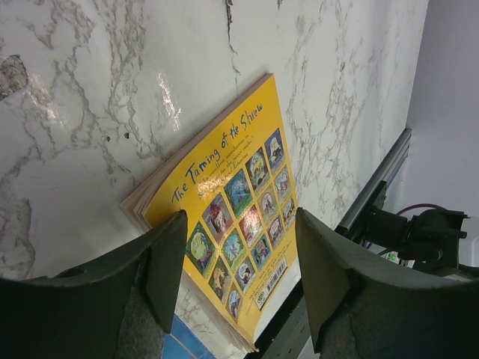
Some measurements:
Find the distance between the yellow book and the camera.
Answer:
about 0.19 meters
